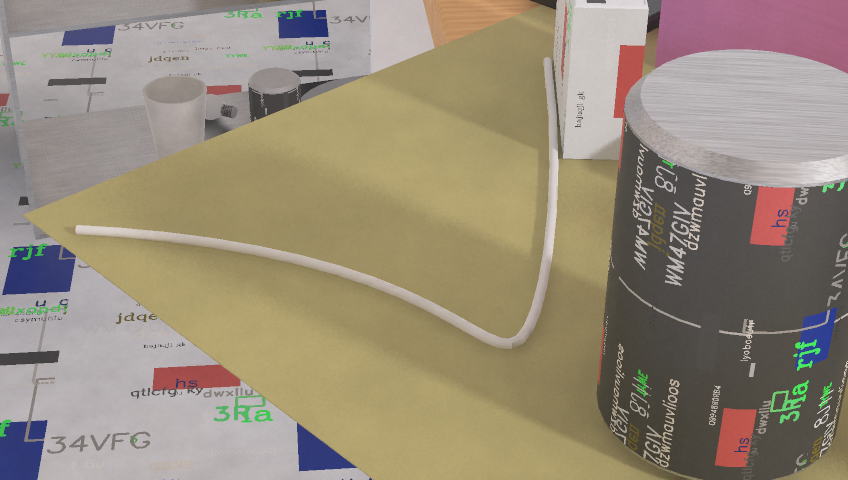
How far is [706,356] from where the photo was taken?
40.6 centimetres

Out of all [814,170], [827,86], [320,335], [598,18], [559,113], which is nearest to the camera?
[814,170]

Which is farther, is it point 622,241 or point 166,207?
point 166,207

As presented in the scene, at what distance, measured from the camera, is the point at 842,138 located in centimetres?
38.4

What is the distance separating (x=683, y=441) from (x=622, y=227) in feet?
0.214

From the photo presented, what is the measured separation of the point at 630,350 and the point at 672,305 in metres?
0.026

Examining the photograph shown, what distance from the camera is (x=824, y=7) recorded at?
0.592 meters

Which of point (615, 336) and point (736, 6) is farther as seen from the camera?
point (736, 6)

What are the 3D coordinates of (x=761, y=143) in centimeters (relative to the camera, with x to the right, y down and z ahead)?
(8.8, -2.5, 38.2)

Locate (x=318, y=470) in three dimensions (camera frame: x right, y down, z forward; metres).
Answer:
(-0.103, 0.226, 1.439)

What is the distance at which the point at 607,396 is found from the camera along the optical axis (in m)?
0.444

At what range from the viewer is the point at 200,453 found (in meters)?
1.458

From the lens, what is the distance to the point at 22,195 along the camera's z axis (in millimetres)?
1864

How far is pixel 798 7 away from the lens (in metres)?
0.601

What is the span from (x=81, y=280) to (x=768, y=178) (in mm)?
1421

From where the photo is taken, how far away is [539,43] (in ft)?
2.248

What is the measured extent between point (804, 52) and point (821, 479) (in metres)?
0.230

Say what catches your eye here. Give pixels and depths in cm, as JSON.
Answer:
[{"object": "box", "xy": [596, 72], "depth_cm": 57.2}]
